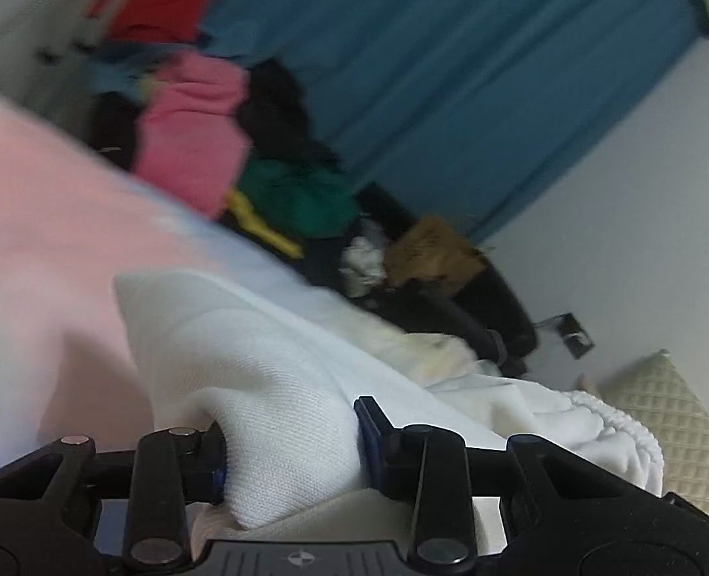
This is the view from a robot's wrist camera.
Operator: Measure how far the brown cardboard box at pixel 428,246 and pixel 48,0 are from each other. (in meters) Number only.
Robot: 1.54
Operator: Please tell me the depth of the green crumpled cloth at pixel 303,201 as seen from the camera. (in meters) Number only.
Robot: 1.30
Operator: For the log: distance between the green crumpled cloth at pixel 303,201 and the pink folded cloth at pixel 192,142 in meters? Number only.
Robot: 0.33
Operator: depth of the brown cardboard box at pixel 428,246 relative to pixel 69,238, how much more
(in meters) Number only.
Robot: 1.28
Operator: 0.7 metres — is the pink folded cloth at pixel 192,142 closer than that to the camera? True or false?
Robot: False.
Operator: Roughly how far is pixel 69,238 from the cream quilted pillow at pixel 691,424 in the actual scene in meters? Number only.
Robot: 1.56
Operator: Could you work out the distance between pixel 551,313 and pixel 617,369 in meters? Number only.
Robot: 0.35
